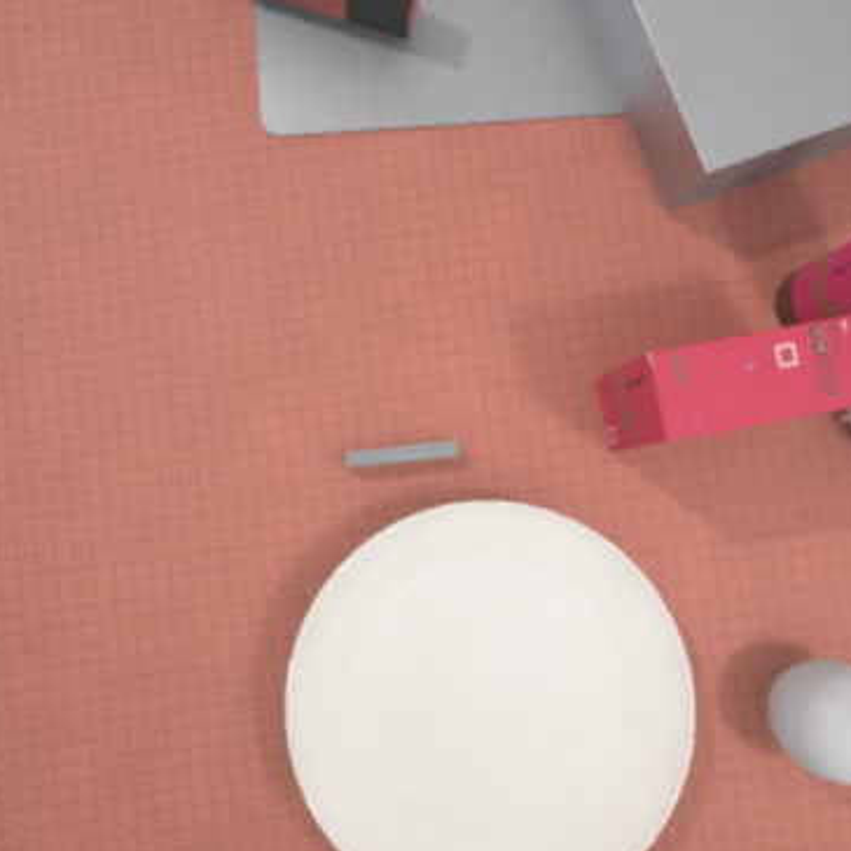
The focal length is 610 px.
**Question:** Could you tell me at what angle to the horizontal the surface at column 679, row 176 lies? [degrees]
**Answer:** 90°.

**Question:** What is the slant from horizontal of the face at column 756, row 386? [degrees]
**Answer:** 0°.

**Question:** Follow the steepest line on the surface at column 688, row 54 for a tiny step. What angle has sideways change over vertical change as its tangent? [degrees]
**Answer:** 90°.

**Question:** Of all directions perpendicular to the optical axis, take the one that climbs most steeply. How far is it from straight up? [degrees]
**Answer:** 82°.

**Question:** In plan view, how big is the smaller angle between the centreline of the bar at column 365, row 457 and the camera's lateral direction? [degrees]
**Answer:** 7°.

